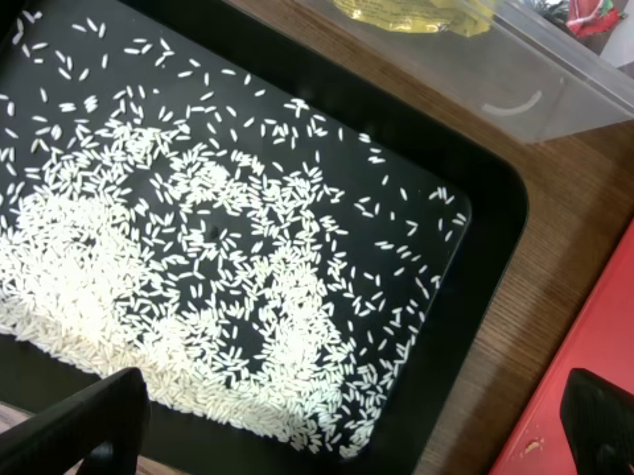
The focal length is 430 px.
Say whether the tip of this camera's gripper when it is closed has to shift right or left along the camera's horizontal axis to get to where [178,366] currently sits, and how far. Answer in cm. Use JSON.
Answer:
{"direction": "left", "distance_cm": 7.6}

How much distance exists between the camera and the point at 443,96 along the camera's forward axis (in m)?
0.24

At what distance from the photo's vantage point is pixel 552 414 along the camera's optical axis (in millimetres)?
240

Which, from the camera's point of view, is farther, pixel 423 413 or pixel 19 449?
pixel 423 413

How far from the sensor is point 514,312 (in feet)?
0.79

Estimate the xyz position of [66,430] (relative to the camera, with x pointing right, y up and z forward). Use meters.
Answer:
(-0.041, -0.032, 0.074)

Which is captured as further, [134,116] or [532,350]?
[532,350]

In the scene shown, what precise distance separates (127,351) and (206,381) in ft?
0.13

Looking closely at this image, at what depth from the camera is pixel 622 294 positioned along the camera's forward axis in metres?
0.24

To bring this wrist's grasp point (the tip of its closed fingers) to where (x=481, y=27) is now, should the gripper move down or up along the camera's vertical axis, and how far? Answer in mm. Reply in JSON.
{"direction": "up", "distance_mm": 114}

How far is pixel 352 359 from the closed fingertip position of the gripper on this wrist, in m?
0.14

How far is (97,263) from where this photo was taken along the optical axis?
0.708 feet

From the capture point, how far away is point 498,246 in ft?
0.68

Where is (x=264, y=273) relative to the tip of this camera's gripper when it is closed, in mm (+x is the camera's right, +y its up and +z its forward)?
(-34, 15, 128)

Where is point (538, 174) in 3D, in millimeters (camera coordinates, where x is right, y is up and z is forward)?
(131, 37, 243)

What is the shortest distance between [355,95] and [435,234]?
86 mm

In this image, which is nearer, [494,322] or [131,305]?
[131,305]

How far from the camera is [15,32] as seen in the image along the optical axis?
0.21 m

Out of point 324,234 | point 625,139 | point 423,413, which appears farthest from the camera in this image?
point 625,139

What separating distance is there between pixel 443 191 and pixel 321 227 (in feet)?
0.23

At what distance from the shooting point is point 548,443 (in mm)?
240

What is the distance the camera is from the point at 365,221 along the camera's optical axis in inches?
8.99

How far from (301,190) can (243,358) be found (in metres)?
0.09

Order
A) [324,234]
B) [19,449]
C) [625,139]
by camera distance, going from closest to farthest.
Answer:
[19,449] < [324,234] < [625,139]

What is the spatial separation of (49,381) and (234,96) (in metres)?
0.16

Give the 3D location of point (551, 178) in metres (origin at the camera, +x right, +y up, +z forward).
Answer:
(0.140, 0.035, 0.243)

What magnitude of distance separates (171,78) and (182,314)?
11.7cm
